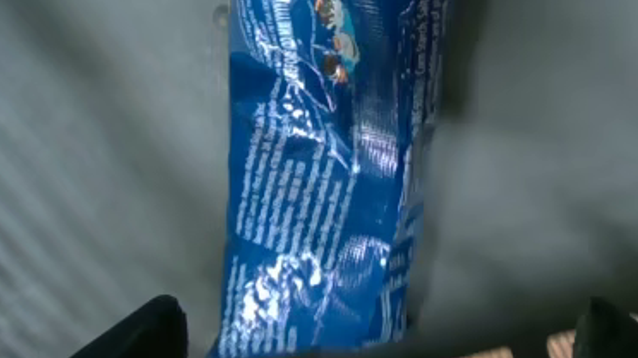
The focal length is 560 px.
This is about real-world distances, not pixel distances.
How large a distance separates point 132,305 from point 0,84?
8.6 centimetres

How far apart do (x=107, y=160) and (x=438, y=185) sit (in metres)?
0.098

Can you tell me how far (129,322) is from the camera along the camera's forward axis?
0.087 m

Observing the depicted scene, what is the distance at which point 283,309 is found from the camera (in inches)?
5.70

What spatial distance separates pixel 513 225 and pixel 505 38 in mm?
56

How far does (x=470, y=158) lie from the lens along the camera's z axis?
151 mm

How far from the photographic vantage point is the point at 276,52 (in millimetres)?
114

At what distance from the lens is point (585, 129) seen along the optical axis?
0.458 ft

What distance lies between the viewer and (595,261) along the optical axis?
0.157m

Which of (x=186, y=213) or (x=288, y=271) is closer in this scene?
(x=288, y=271)

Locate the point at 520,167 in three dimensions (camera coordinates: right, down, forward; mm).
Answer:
(56, -3, 149)

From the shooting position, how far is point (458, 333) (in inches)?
6.79

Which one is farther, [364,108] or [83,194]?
[83,194]

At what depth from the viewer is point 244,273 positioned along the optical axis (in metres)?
0.143

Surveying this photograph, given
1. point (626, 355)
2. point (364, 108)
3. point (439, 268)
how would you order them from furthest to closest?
point (439, 268), point (364, 108), point (626, 355)

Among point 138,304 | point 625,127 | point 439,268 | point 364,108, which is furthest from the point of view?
point 138,304

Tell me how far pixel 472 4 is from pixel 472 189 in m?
0.053

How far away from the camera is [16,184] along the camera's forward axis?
0.184 metres

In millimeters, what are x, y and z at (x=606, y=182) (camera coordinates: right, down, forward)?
(79, 1, 146)

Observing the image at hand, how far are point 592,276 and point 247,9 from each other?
4.83 inches

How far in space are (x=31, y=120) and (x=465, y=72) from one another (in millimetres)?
125

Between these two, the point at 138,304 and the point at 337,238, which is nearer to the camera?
the point at 337,238

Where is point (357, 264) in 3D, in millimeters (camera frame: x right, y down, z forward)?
(10, 21, 137)
